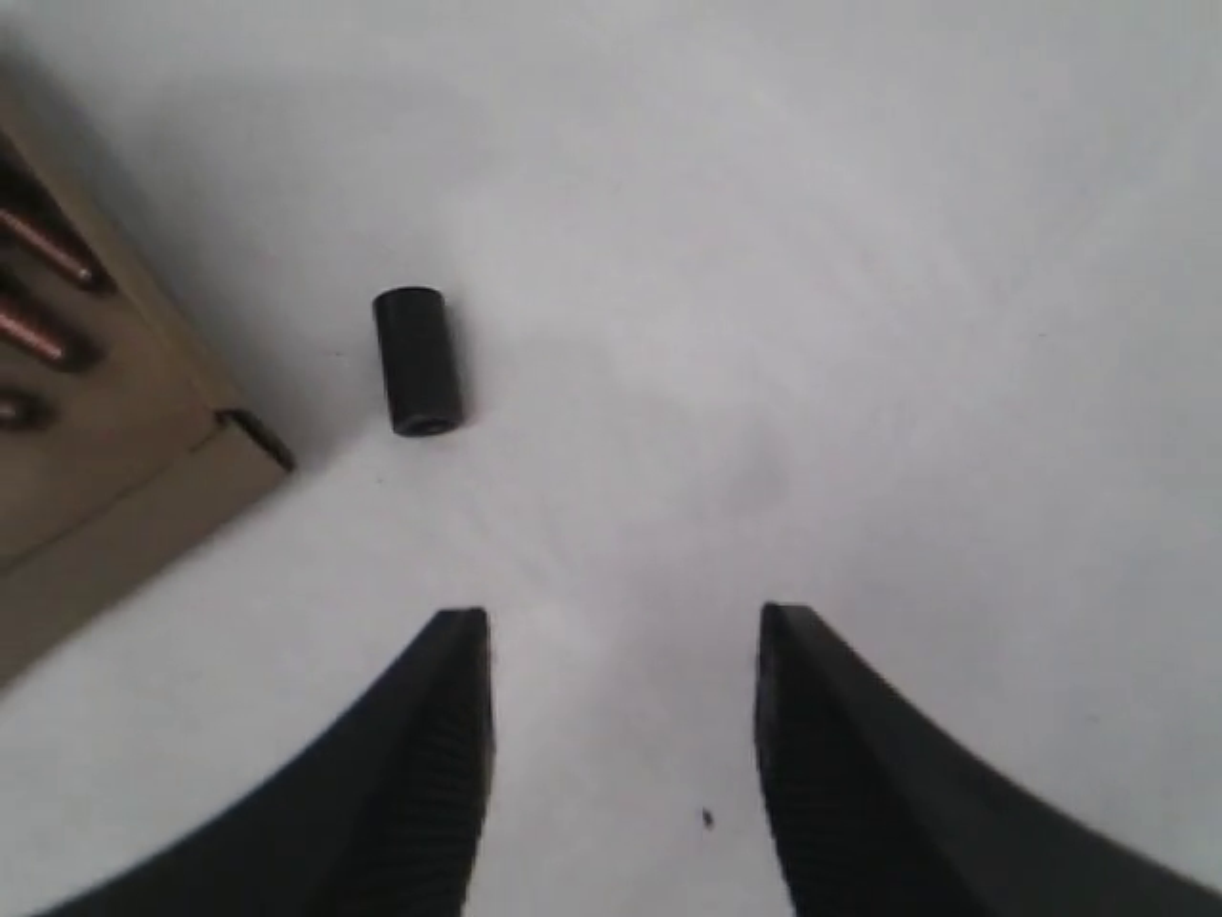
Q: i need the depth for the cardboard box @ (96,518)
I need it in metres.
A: Around 0.203 m.
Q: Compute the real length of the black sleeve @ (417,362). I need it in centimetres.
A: Around 4.0 cm.
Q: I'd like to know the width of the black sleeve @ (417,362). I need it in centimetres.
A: Around 2.0 cm.
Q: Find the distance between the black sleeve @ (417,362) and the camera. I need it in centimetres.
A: Around 24.9 cm.
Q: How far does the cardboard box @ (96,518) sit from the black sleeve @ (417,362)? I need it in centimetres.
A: Around 8.3 cm.
